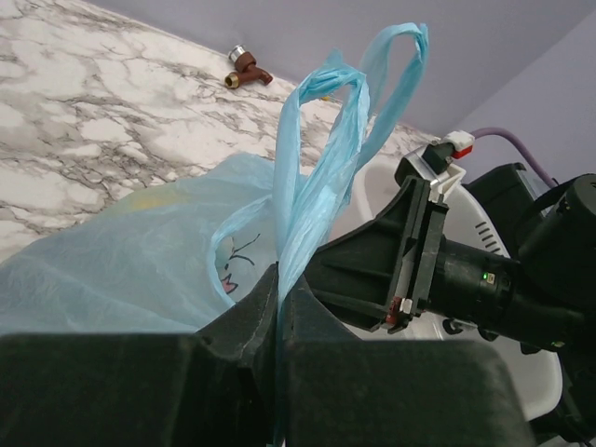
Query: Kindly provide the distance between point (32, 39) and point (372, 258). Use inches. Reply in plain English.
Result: It's about 20.9 in.
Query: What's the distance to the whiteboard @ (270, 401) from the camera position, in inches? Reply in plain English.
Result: This image doesn't seem to have a whiteboard in it.
